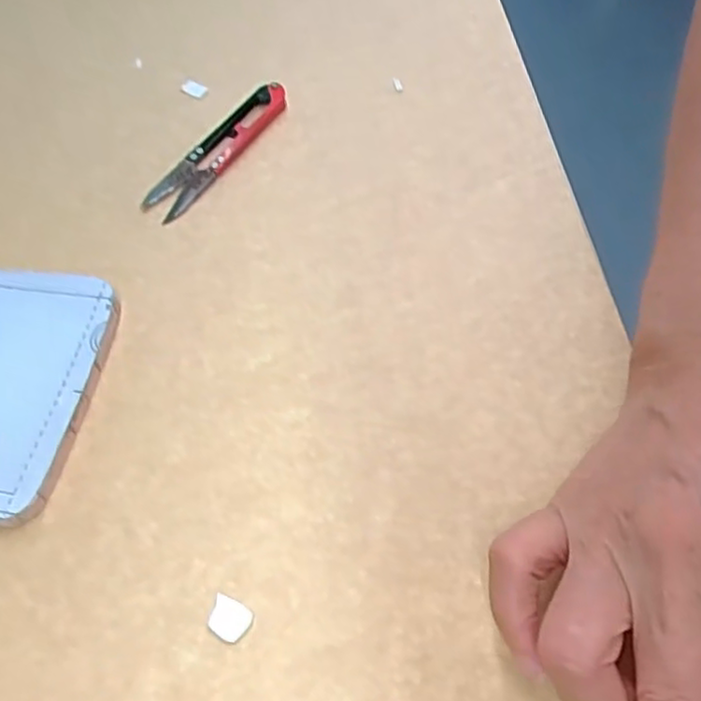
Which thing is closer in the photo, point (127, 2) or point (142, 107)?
point (142, 107)

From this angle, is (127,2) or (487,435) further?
(127,2)

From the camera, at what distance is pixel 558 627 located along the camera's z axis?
0.645 feet

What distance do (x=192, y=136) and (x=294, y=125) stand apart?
5.8 centimetres

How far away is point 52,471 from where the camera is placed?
0.281 m

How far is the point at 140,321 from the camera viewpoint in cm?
32.1

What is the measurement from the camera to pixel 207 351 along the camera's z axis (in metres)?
0.309

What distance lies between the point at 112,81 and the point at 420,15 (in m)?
0.186

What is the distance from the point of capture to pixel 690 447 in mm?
214

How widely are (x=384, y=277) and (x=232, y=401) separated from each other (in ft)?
0.299

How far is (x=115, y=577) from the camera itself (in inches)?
10.21

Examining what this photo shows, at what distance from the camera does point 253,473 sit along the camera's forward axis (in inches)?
10.97

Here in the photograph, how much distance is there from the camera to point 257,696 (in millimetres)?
236

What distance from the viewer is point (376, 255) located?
0.330 meters

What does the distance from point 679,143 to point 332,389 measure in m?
0.169

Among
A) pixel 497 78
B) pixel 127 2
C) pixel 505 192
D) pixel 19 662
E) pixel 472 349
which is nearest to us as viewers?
pixel 19 662

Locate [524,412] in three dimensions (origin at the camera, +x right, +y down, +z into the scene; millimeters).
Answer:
(71, 25, 284)

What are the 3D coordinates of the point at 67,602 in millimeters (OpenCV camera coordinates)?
(-104, 93, 256)

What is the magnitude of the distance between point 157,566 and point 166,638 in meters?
0.026

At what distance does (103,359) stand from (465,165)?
203mm

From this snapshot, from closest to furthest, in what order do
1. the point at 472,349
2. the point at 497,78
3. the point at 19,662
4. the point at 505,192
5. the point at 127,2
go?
the point at 19,662, the point at 472,349, the point at 505,192, the point at 497,78, the point at 127,2

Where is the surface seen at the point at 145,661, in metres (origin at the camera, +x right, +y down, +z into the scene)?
(-0.072, 0.109, 0.244)
